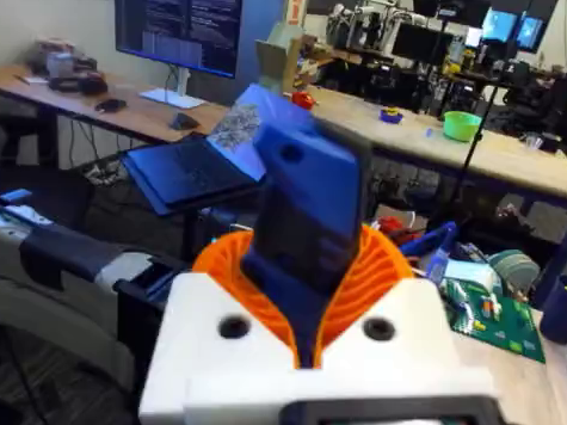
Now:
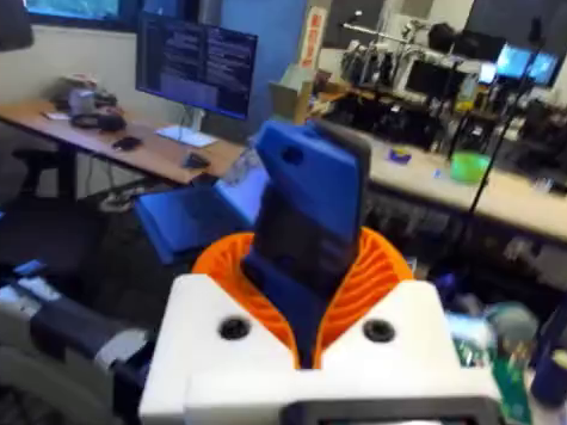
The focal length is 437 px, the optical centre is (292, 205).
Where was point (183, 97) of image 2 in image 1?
[166, 56]
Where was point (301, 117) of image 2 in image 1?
[290, 79]
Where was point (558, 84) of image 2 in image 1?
[542, 47]
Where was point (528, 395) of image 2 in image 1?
[537, 331]
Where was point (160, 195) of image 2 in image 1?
[149, 150]
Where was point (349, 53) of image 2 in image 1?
[334, 17]
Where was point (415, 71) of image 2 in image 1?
[402, 34]
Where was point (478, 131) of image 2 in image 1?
[469, 88]
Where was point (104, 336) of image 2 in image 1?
[104, 259]
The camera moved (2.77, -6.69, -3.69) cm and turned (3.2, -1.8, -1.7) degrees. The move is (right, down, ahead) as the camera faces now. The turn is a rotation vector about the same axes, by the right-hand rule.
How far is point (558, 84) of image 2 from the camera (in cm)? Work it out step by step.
Same point in image 1: (542, 47)
Lens distortion: small
With the camera's turn undone = (542, 47) rotated by (-3.2, 1.8, 1.7) degrees = (560, 79)
Shift in y = 79 - 84 = -5 px, too small to triangulate
Depth by eye ≈ 657.1 cm
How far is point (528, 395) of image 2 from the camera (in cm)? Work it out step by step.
Same point in image 1: (537, 331)
Lens distortion: small
With the camera's turn undone = (537, 331) rotated by (-3.2, 1.8, 1.7) degrees = (556, 368)
Shift in x = 556 - 528 = 28 px
Pixels from centre = 556 - 292 = 264 px
Depth = (focal length · move right - pixels from centre · move ahead) / shift = (437 · 2.77 - 264 · (-3.69)) / 28 = (1210.49 - (-974.16)) / 28 = 2184.65 / 28 = 78.0 cm
